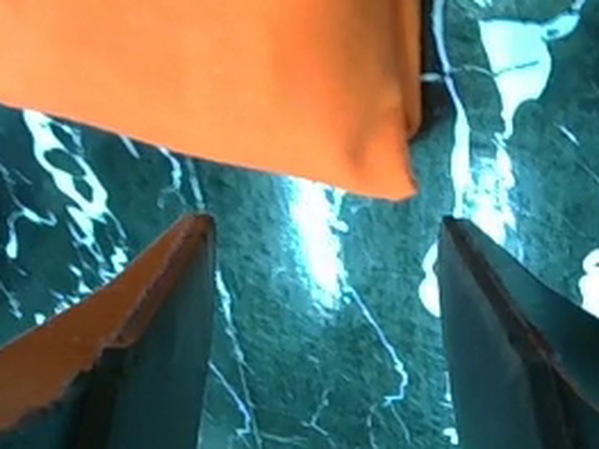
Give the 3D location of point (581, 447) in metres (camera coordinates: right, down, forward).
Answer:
(0.021, 0.017, 0.069)

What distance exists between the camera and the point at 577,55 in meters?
0.156

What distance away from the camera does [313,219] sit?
229 millimetres

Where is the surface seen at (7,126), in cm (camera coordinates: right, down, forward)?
(-9.0, -3.1, 27.9)

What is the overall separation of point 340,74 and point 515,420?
8.9cm

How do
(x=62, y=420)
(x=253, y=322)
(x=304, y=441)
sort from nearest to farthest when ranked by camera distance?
1. (x=62, y=420)
2. (x=253, y=322)
3. (x=304, y=441)

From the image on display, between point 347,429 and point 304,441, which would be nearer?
point 347,429

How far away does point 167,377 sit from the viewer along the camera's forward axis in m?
0.112

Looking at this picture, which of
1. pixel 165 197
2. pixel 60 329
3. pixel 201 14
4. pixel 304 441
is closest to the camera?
pixel 60 329

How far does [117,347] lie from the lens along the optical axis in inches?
3.66

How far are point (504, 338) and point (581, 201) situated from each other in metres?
0.091

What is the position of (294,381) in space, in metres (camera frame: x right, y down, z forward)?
(-0.001, 0.049, 0.292)

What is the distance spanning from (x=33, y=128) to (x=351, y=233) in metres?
0.110

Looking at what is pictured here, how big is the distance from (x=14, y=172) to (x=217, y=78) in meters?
0.139

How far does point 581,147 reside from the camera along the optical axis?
16.9 centimetres

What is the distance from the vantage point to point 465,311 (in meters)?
0.124

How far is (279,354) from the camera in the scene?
0.935 ft

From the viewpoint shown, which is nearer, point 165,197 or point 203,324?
point 203,324

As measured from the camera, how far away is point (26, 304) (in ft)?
1.201

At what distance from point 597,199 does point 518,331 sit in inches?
3.53

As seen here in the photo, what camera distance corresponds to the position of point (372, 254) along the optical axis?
0.226m

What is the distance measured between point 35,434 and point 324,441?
9.82 inches
